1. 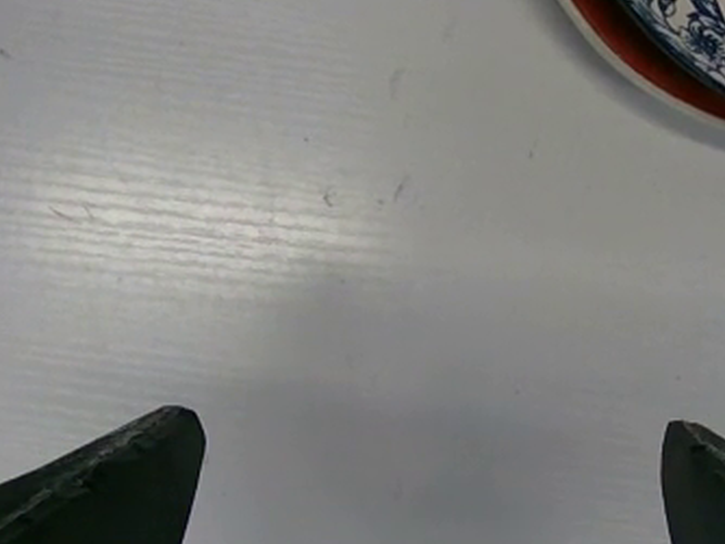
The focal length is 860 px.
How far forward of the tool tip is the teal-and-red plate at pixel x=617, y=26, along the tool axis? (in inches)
~7 in
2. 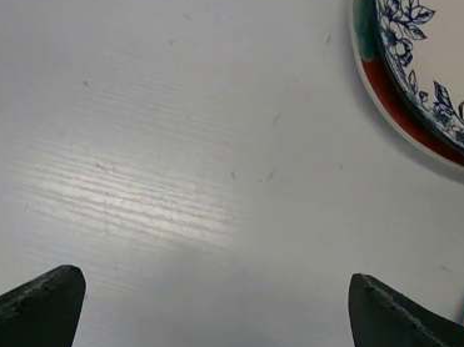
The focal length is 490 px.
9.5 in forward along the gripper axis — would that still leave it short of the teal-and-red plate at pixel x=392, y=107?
nope
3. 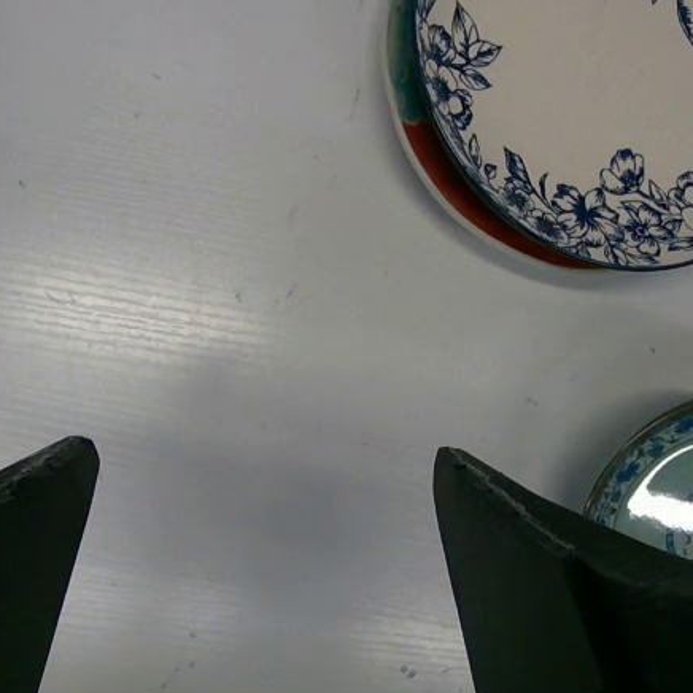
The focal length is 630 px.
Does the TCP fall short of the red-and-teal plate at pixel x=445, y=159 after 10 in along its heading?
nope
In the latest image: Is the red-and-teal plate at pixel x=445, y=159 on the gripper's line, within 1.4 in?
nope
